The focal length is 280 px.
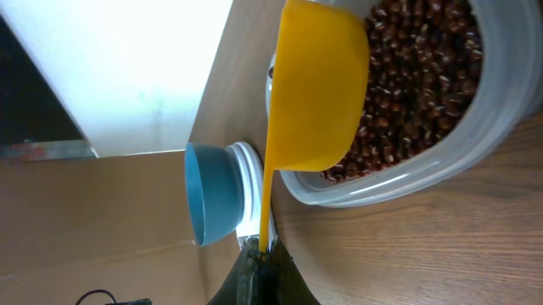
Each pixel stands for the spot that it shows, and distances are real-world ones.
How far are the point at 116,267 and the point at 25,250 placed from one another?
308mm

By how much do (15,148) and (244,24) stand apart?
39.09 inches

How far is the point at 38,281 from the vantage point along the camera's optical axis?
0.967 metres

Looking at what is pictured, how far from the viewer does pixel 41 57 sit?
1.845ft

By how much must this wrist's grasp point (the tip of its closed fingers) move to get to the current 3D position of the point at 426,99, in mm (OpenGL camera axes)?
(77, 60, -38)

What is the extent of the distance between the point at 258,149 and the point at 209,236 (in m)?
0.155

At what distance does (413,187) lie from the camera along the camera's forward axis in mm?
115

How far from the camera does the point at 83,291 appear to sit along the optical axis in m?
1.003

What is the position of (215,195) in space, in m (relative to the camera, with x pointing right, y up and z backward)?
(-0.074, -0.061, -0.384)

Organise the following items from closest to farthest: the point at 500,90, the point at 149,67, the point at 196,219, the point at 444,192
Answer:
1. the point at 500,90
2. the point at 444,192
3. the point at 196,219
4. the point at 149,67

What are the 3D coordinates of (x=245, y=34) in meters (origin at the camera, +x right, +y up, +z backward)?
(-0.040, 0.201, -0.469)

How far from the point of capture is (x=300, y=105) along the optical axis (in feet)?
0.310

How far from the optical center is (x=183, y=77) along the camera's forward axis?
0.727 metres

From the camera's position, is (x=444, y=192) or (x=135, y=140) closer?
(x=444, y=192)

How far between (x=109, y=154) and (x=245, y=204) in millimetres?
987

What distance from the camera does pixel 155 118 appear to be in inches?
36.32

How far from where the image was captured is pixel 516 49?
0.080m

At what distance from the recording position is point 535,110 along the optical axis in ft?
0.422

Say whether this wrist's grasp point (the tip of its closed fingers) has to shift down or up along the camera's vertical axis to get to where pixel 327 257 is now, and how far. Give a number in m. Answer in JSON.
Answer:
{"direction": "down", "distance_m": 0.079}

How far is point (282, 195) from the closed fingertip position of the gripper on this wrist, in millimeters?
290

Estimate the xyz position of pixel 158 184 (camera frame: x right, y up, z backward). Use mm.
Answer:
(-487, -142, -1207)

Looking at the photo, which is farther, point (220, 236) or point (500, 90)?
point (220, 236)

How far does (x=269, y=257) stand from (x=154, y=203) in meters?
1.217

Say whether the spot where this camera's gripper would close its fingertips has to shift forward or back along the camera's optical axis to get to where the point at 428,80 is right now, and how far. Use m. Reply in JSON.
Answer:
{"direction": "forward", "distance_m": 0.037}

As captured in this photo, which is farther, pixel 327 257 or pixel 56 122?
pixel 56 122

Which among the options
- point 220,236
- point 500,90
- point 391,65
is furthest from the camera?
point 220,236

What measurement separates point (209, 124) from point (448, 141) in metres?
0.729
